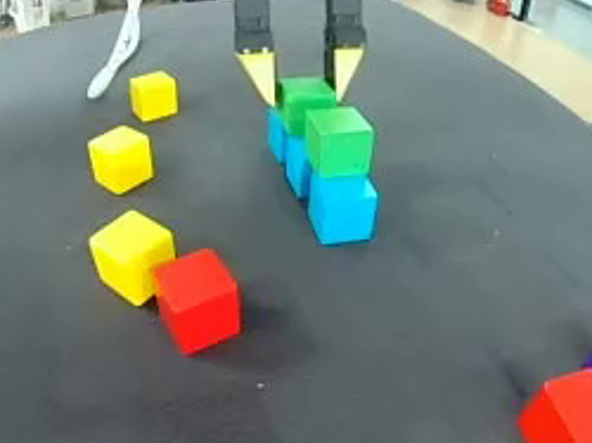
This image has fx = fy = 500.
Relative to the green cube located at (337,138), the red cube located at (195,287) is on the left in the image.
The way the red cube located at (195,287) must go, vertically in the frame, to land at the green cube located at (337,138) is up.
direction to move the green cube located at (337,138) to reach the yellow cube located at (131,245), left or right: left
